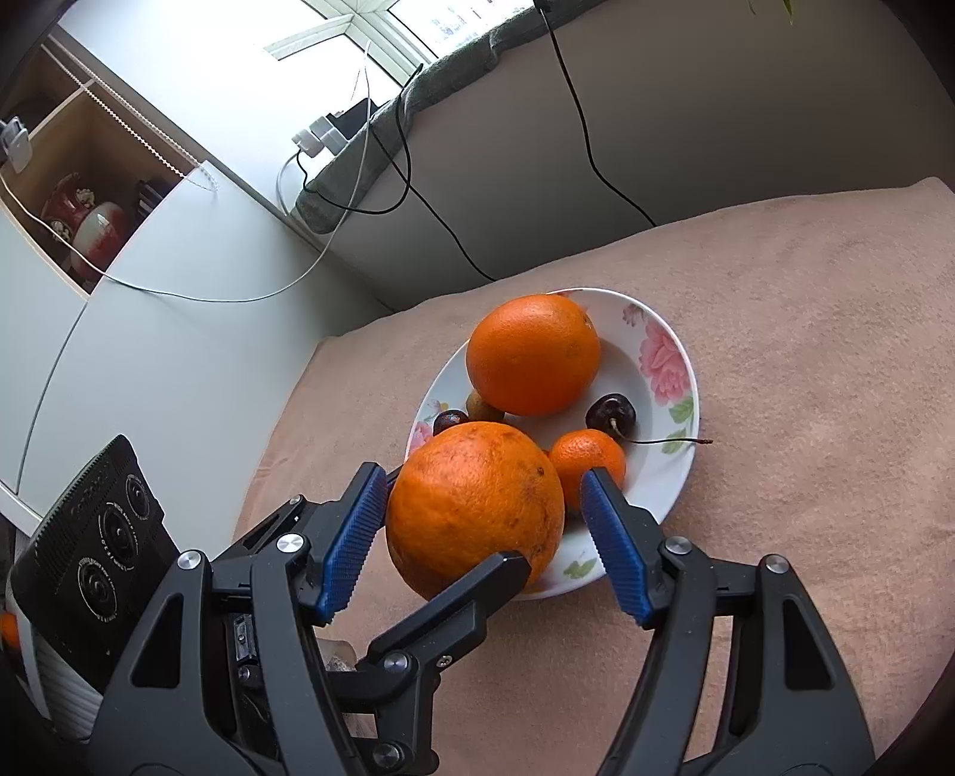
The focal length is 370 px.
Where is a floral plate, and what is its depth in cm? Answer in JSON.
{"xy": [644, 365], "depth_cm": 17.2}
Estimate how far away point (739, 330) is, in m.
0.163
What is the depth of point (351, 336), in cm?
50.6
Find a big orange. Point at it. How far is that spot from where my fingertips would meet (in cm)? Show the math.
Where the fingertips would meet: pixel (483, 479), depth ≈ 12.9 cm
Big orange: pixel (532, 359), depth ≈ 17.3 cm
Ahead = object depth - fingertip depth = 17.3 - 12.9 = 4.4 cm
Right of the fingertips ≈ 2.3 cm
Down from the fingertips ≈ -4.5 cm
Total distance = sqrt(ahead^2 + right^2 + down^2) = sqrt(4.4^2 + 2.3^2 + (-4.5)^2) = 6.7 cm
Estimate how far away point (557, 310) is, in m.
0.175
